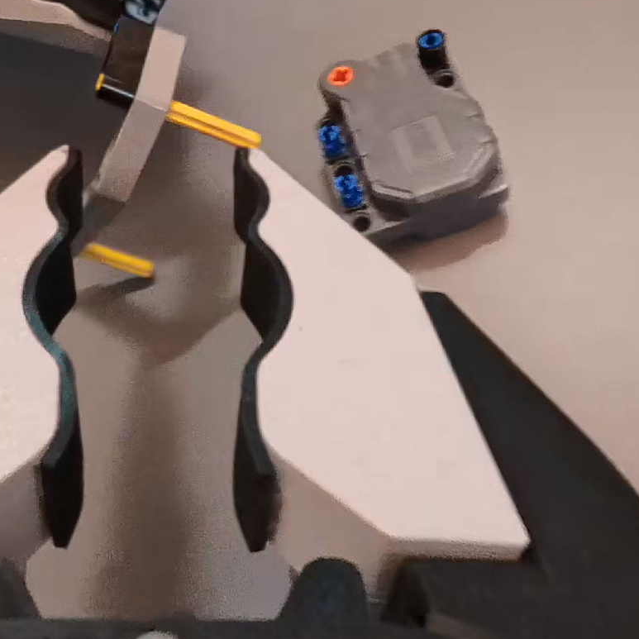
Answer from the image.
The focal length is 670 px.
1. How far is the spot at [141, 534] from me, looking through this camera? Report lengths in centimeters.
Around 18 centimeters
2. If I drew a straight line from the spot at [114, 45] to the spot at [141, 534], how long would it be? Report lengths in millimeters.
Around 125 millimeters
